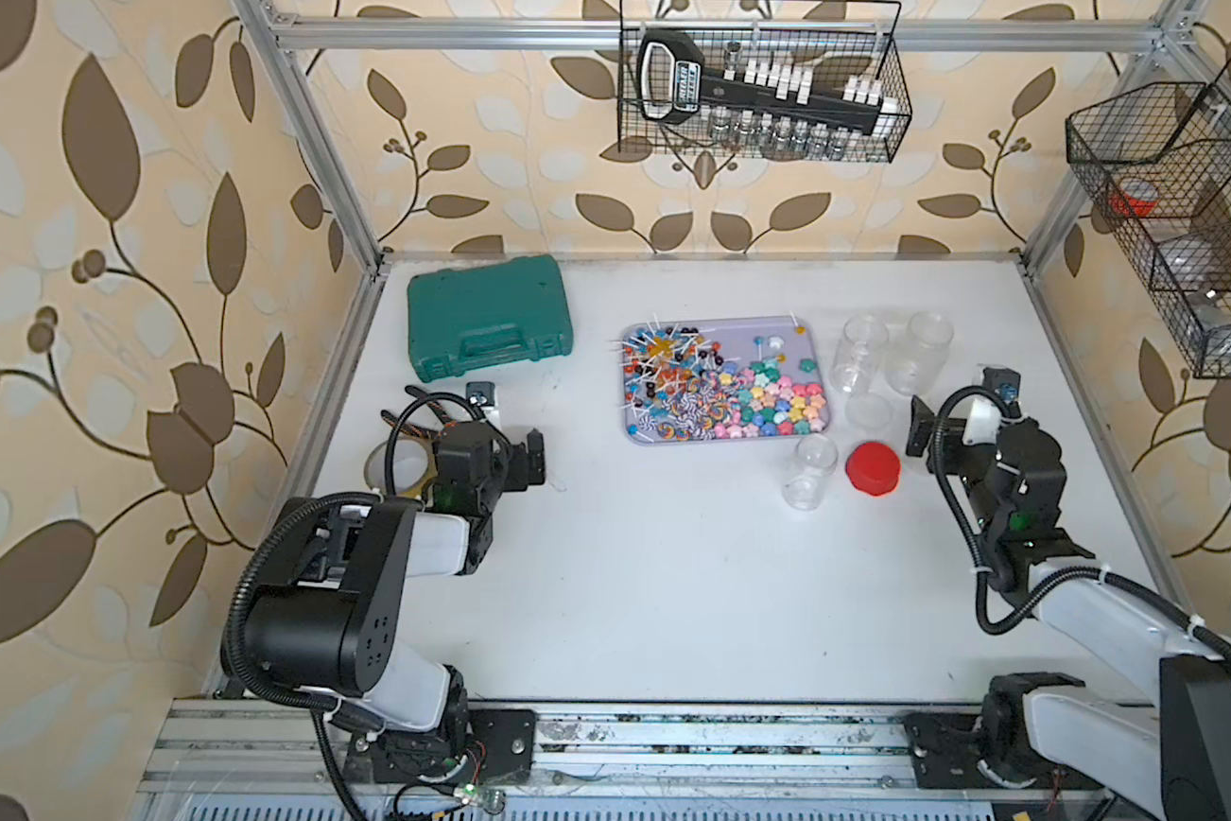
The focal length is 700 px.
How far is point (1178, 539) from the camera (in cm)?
92.6
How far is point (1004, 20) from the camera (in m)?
0.934
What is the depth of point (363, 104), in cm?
103.1
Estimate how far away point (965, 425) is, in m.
0.776
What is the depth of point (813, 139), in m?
0.893
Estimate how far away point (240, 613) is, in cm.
42.6
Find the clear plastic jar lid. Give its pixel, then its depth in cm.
(865, 412), 102.8 cm
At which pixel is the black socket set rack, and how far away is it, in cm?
(673, 81), 87.3 cm
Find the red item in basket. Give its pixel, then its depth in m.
(1140, 207), 0.830 m
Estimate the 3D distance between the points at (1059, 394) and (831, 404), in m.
0.355
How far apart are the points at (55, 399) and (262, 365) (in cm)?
32.7
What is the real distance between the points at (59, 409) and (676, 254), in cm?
88.4
